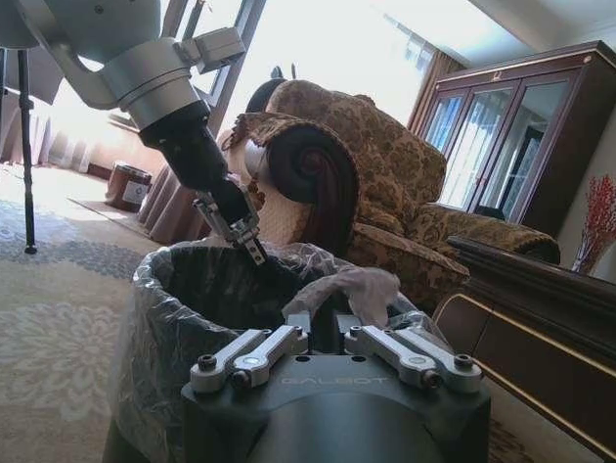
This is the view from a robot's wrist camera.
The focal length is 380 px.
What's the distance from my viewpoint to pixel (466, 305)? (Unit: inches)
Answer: Approximately 28.2 inches.
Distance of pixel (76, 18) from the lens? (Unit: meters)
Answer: Approximately 0.281 meters.
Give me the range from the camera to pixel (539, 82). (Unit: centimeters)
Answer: Approximately 276.6 centimeters.
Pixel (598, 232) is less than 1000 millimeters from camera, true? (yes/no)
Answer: No.
